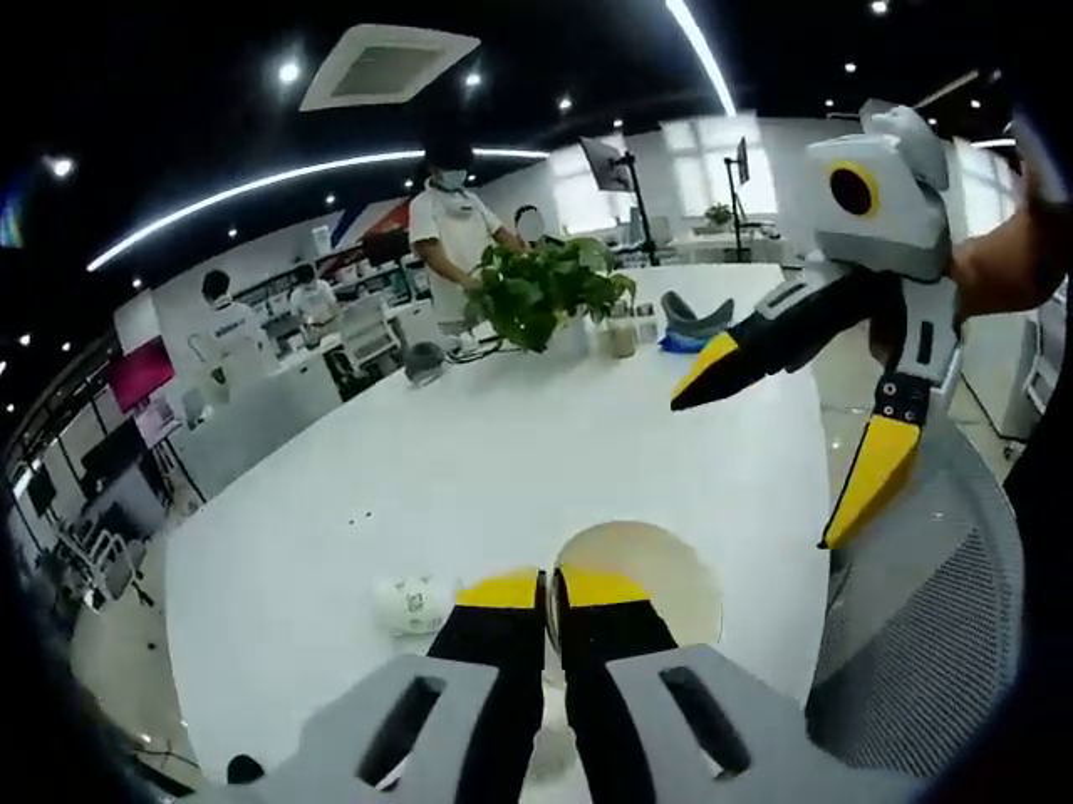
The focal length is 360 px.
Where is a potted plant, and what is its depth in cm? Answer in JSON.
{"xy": [545, 295], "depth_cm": 72.4}
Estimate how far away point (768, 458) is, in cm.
40.2
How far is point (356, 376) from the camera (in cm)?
269.3
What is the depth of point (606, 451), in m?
0.515
